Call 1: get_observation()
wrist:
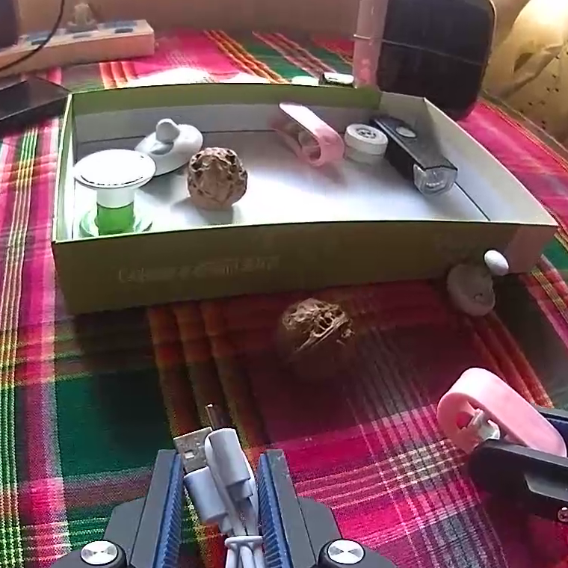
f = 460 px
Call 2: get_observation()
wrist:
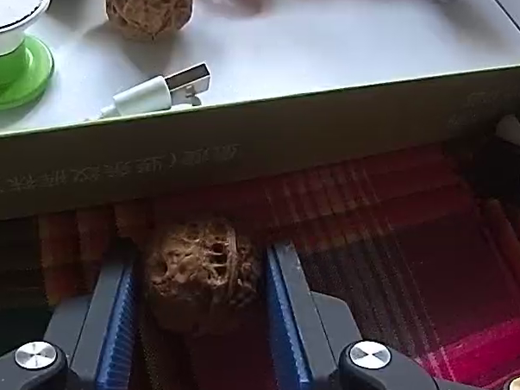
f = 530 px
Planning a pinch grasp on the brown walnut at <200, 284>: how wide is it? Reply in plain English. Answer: Roughly 25 millimeters.
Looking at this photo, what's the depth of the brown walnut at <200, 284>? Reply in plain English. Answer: 104 millimeters from the camera.
